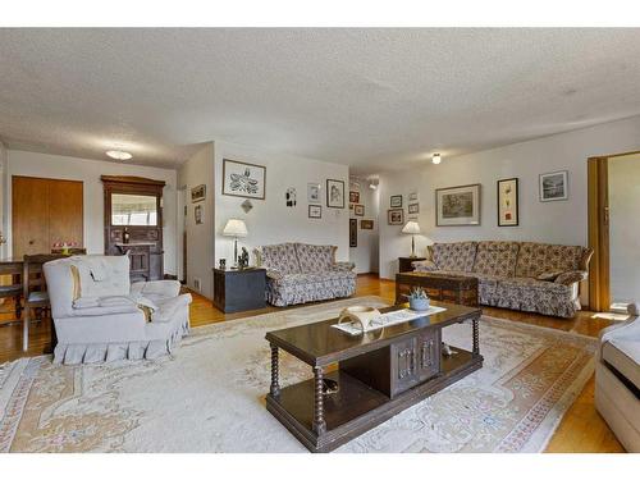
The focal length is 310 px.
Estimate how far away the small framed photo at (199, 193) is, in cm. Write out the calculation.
Edges: (198, 185), (198, 202)
Real size: about 29.7 cm
Apparent size = 202 - 185 = 17 px
Depth = focal length * real size / apparent size = 310 * 29.7 / 17 = 541.6 cm
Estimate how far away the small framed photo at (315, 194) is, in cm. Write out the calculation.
Edges: (314, 182), (313, 203)
Real size: about 40.9 cm
Apparent size = sqrt((314 - 313)^2 + (203 - 182)^2) = 21 px
Depth = focal length * real size / apparent size = 310 * 40.9 / 21 = 603.8 cm
